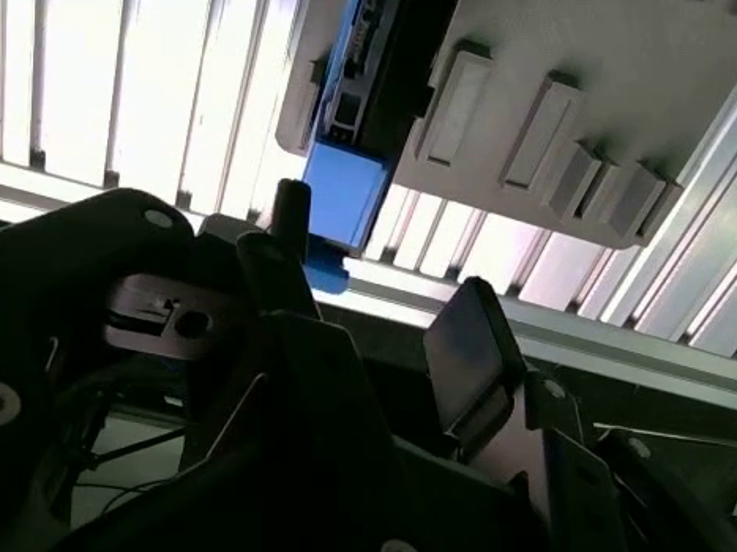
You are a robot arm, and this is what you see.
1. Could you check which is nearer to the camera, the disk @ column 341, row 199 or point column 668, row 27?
the disk @ column 341, row 199
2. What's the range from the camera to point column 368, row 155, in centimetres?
about 17.1 cm
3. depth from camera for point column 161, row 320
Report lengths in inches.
about 4.1 in
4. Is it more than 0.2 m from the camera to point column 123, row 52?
yes
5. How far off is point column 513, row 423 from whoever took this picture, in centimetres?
about 11.5 cm
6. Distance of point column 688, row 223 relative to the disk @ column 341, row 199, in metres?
about 0.260 m
